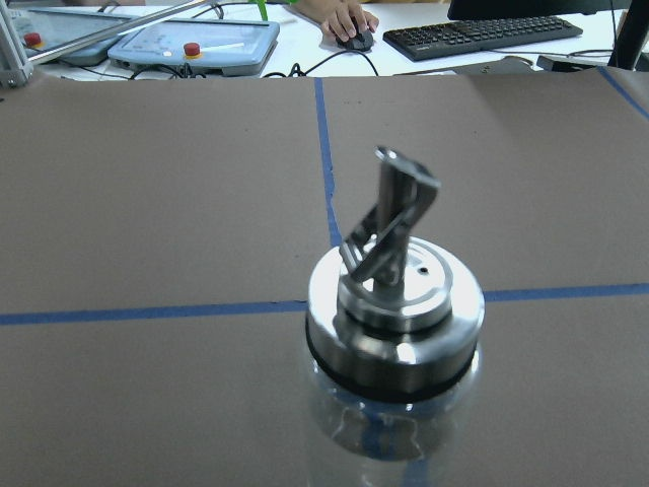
Q1. What is the range offset of the spot at <153, 124> behind the spot at <208, 303>?
A1. About 19.4 cm.

Q2. In terms of distance from the camera, does the spot at <615, 216> exceed the spot at <122, 449>? True or false?
A2. True.

Q3. How far from the camera would you say the spot at <240, 114> is?
A3. About 56.2 cm.

